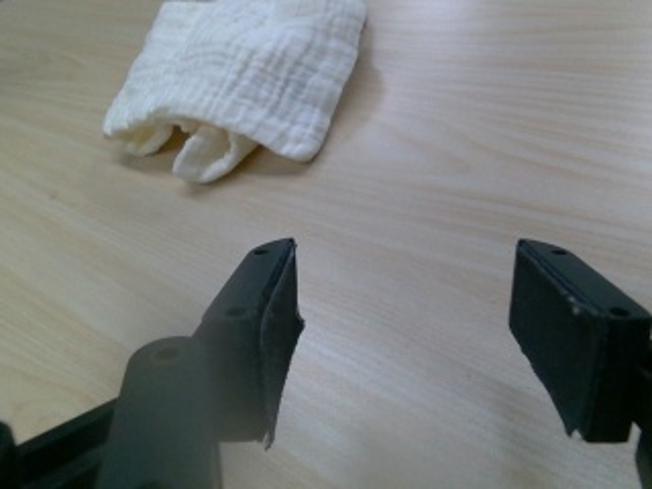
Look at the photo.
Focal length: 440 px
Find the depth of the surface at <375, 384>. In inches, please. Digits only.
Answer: 5.5
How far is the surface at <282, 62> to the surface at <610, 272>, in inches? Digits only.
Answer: 6.8
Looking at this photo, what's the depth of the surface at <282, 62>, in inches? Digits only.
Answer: 8.7
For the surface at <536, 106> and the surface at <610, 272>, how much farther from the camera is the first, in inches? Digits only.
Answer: 2.4
